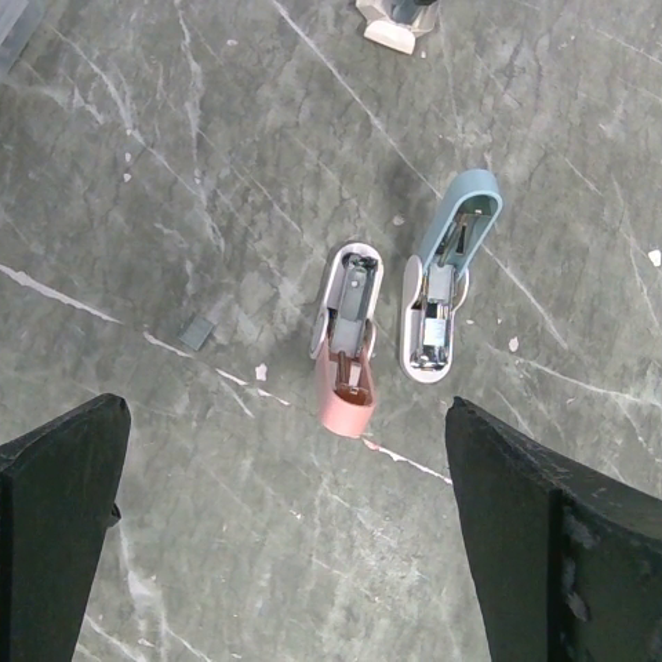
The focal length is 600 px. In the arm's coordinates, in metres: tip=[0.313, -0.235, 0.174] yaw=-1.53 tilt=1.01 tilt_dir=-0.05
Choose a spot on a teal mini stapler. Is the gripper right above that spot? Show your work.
Teal mini stapler: pixel (470, 206)
Where the gripper would land: (251, 402)
Offset right in the picture ≈ 0.094 m
Offset up in the picture ≈ 0.088 m
Picture right, in the arm's axes = (cos(yaw), sin(yaw)) = (cos(-1.53), sin(-1.53)) = (0.041, -0.999)
Picture up, in the arm's axes = (-sin(yaw), cos(yaw)) = (0.999, 0.041)
Move = offset right * picture right + offset up * picture up = 0.094 * (0.041, -0.999) + 0.088 * (0.999, 0.041) = (0.092, -0.090) m
New position = tip + move = (0.313, -0.235) + (0.092, -0.090) = (0.405, -0.325) m
Length of the move = sqrt(0.092^2 + (-0.090)^2) = 0.129 m
Lined up (within 0.02 m)? 0.129 >= 0.02, so no
